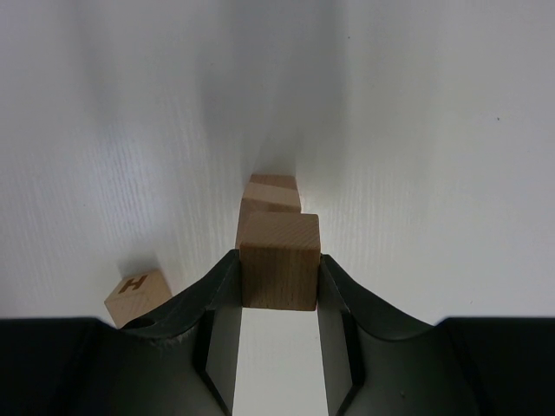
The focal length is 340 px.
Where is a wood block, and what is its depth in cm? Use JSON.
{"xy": [280, 244], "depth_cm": 12.6}
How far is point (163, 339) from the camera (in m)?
0.05
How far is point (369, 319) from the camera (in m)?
0.08
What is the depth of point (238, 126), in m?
0.21
